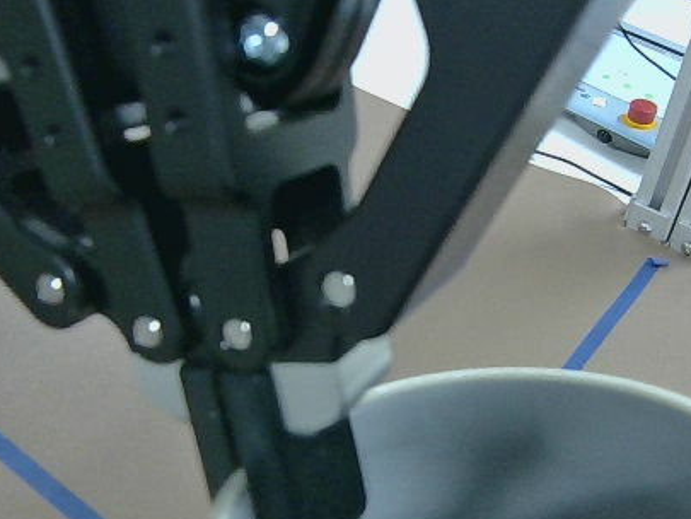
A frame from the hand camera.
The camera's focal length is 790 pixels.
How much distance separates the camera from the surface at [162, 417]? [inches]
16.6 in.

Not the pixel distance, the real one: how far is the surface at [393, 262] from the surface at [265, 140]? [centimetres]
2.2 cm.

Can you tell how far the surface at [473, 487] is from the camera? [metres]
0.154 m.

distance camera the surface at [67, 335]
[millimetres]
464 mm.

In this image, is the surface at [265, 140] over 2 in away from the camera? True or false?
True.

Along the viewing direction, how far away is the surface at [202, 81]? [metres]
0.093 m.

